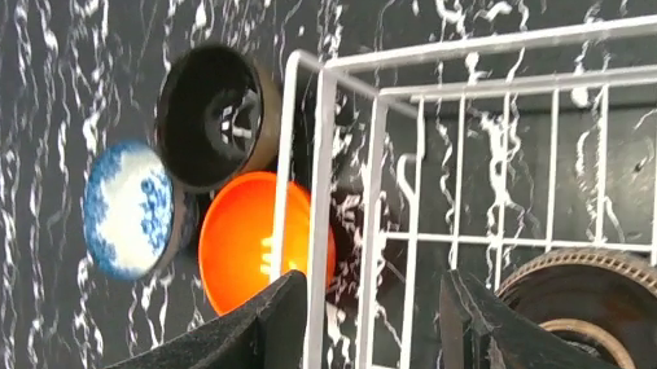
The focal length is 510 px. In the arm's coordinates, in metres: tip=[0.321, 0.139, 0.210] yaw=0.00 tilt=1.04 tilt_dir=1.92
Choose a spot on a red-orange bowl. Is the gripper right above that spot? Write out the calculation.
Red-orange bowl: pixel (237, 229)
Where the gripper would land: (536, 266)
Gap right in the picture ≈ -0.213 m
Gap up in the picture ≈ 0.027 m
Picture right, in the arm's axes = (cos(yaw), sin(yaw)) = (cos(0.00), sin(0.00)) = (1.000, 0.000)
Picture up, in the arm's axes = (-sin(yaw), cos(yaw)) = (0.000, 1.000)
Move = gap right × picture right + gap up × picture up = -0.213 × (1.000, 0.000) + 0.027 × (0.000, 1.000) = (-0.213, 0.027) m
New position = tip + move = (0.321, 0.139) + (-0.213, 0.027) = (0.108, 0.166) m
Length of the move = √((-0.213)² + 0.027²) = 0.215 m
Lined up (within 0.02 m)? 0.215 ≥ 0.02, so no
